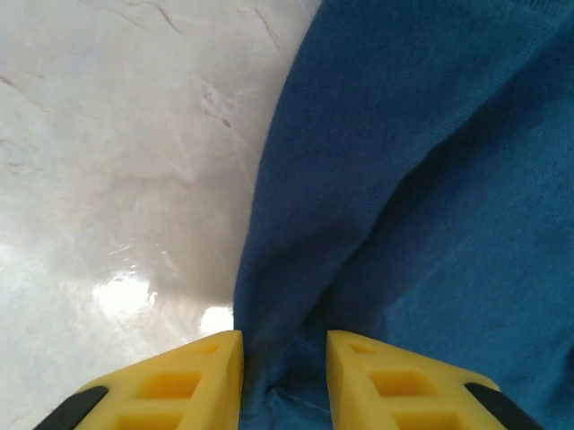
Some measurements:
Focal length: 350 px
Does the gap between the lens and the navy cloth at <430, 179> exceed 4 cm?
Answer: yes
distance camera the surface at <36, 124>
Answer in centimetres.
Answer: 8.6 cm
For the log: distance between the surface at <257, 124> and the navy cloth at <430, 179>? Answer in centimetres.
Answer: 4.7 cm
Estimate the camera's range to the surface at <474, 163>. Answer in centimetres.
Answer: 9.0 cm
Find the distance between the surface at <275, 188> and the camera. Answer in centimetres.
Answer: 8.6 cm
